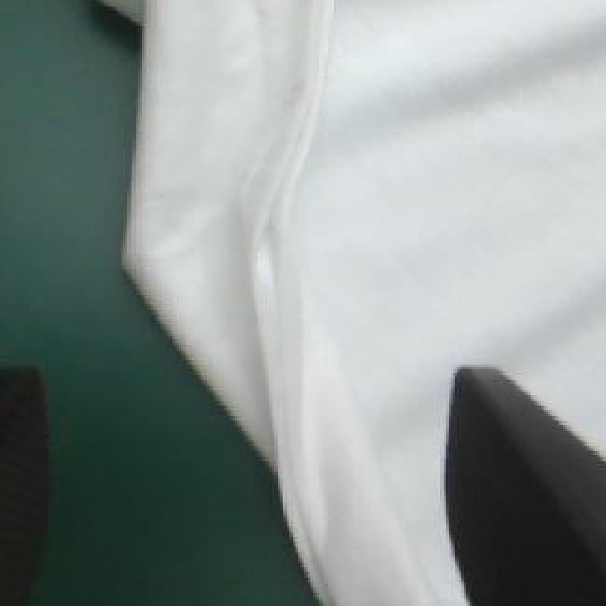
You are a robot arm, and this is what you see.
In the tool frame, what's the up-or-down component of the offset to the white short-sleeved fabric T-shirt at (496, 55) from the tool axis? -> Up by 0.7 inches.
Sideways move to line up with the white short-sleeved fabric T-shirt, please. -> Right by 2.7 inches.
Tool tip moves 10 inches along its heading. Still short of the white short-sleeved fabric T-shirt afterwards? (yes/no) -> No.
